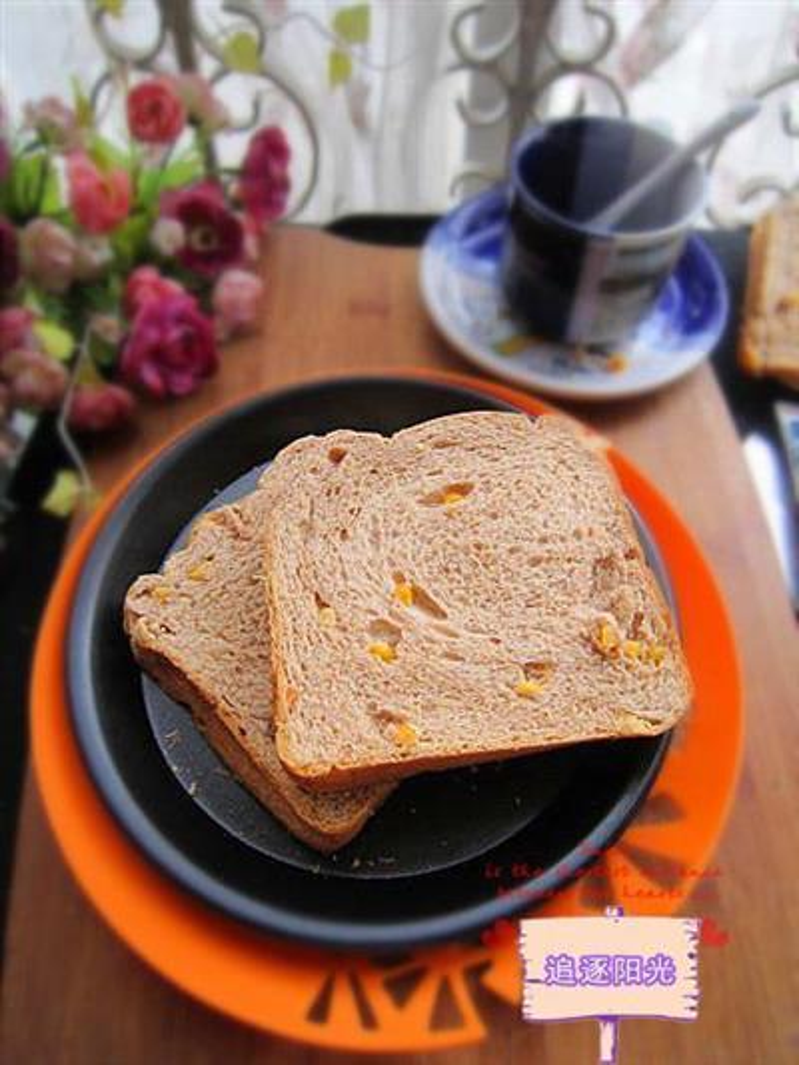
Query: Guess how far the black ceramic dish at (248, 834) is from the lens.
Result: 38.1 cm
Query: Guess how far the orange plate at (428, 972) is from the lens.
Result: 38.2 cm
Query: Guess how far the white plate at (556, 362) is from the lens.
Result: 61.4 cm
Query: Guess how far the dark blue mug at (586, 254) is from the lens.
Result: 54.7 cm
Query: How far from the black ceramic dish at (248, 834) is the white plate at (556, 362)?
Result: 31.7 cm
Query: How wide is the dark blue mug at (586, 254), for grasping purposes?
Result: 8.1 cm
